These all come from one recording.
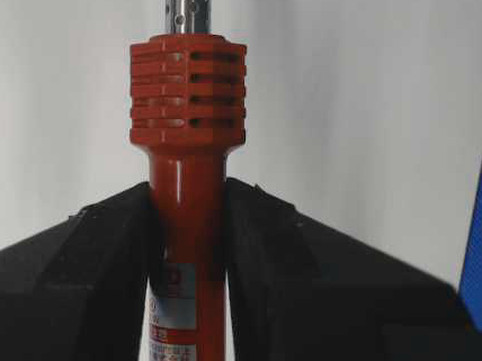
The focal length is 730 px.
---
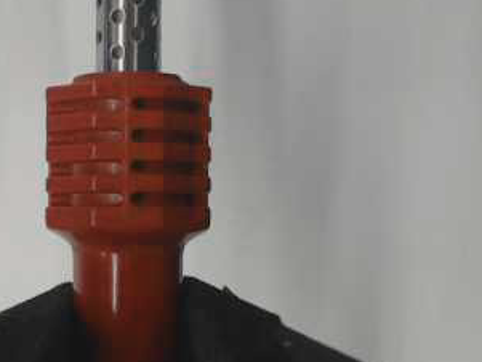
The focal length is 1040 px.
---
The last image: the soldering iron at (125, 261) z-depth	148 millimetres
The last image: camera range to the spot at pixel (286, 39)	223 millimetres
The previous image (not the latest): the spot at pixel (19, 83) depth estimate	204 millimetres
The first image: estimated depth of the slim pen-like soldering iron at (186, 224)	150 millimetres
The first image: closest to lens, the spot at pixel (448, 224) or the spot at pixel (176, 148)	the spot at pixel (176, 148)
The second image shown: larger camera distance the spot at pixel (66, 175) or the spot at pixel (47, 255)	the spot at pixel (47, 255)
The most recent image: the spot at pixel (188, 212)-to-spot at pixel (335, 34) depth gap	76 millimetres
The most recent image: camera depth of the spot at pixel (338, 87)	230 millimetres
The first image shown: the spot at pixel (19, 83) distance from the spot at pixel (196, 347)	98 millimetres
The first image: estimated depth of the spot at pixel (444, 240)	265 millimetres
